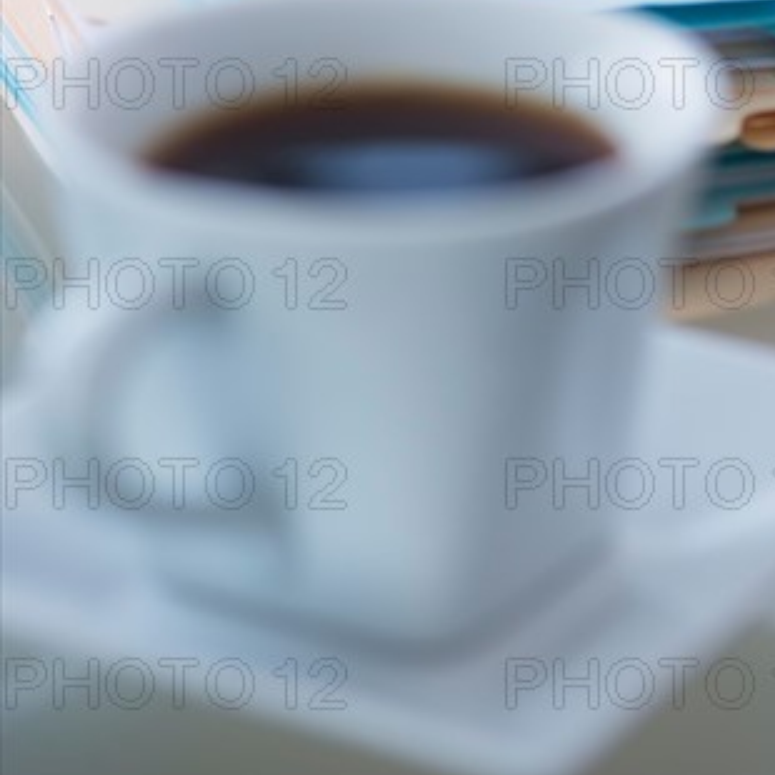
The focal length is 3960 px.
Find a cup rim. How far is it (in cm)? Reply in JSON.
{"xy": [381, 211], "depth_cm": 47.5}
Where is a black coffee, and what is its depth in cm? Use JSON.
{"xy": [381, 143], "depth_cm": 51.1}
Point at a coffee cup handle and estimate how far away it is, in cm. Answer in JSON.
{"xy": [86, 368], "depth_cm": 48.0}
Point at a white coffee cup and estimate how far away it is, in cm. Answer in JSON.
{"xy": [361, 306], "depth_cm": 47.2}
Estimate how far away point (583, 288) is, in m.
0.48
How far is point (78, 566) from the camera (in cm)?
50.5
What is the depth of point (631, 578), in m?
0.51
